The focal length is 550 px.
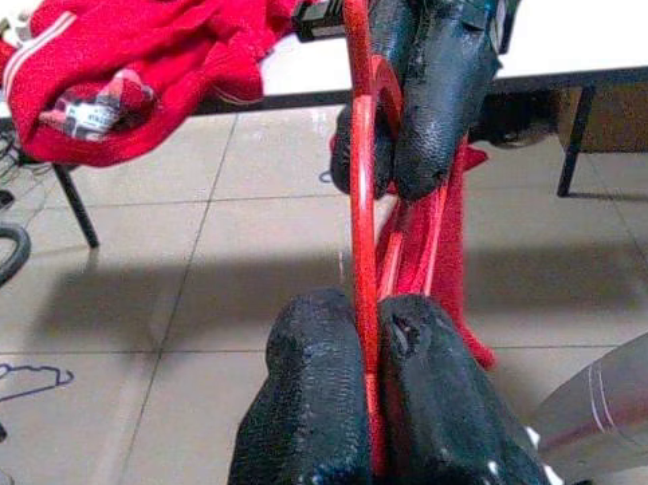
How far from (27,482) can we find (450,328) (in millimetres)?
1129

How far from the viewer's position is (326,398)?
0.063m

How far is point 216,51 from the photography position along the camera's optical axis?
516 millimetres

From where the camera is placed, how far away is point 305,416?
0.060 m

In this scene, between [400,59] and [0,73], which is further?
[0,73]

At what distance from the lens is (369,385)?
7.5 centimetres

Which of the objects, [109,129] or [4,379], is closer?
[109,129]

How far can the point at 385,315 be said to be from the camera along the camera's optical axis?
0.082 m

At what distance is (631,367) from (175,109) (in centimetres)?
45.4

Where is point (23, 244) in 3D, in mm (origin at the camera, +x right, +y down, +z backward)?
(-795, 6, -1418)

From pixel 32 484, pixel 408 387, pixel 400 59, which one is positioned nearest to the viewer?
pixel 408 387

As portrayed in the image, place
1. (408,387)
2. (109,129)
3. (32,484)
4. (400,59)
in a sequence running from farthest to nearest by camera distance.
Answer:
(32,484), (109,129), (400,59), (408,387)

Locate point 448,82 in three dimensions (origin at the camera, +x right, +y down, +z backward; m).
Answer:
(0.029, -0.038, -0.131)

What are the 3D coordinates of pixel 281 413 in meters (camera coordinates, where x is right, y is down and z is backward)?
(-0.005, 0.020, -0.062)

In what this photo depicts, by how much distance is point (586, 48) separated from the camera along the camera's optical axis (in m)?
0.540

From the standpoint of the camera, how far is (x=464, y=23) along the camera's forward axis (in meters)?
0.143

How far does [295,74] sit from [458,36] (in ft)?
1.414

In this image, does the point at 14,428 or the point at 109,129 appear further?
the point at 14,428

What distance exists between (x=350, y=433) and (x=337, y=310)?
2.4 cm

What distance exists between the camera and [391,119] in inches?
4.86

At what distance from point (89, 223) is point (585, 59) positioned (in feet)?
4.081

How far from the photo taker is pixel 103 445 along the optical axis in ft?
3.293

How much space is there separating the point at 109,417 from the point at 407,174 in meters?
1.090
